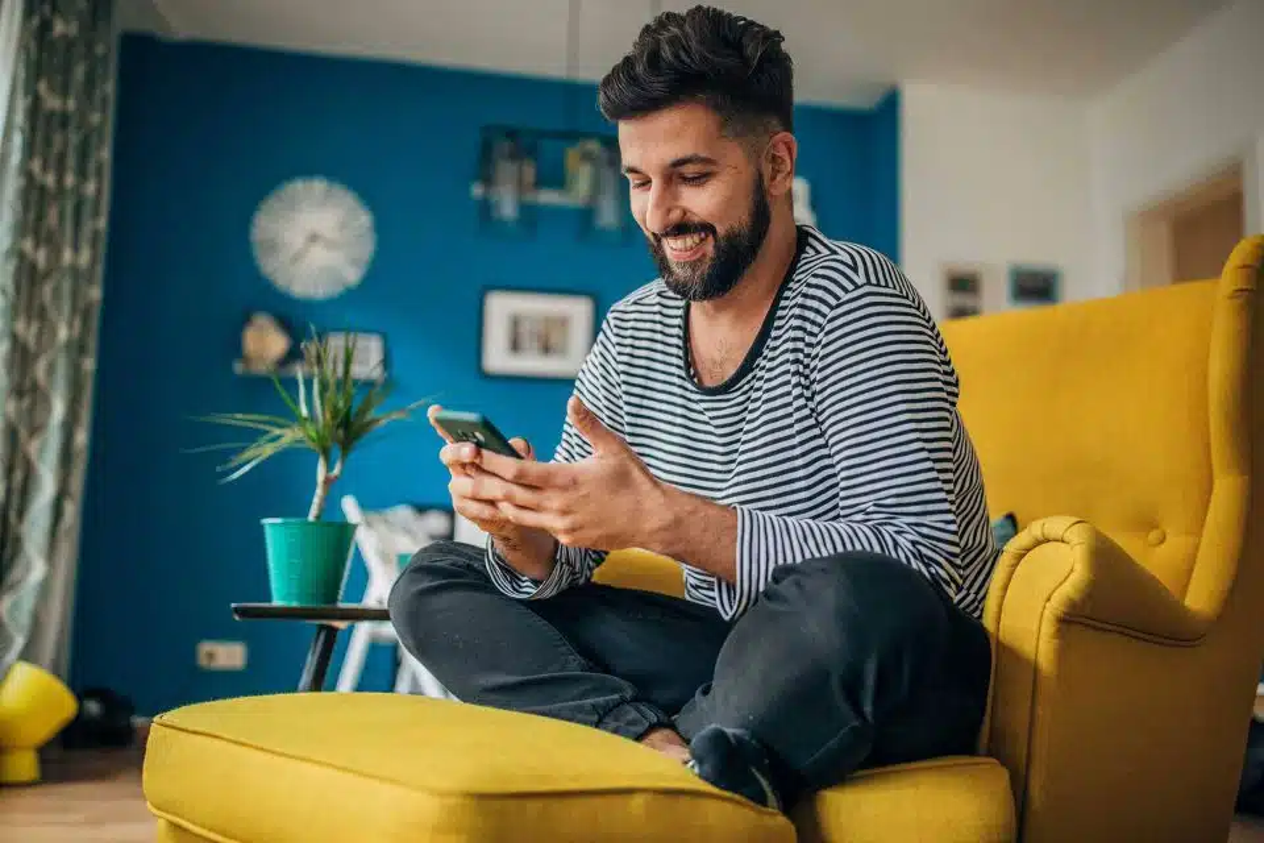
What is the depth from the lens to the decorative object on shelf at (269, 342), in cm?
466.8
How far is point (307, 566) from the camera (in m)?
2.285
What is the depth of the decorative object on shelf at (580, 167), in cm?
491.4
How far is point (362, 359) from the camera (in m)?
4.777
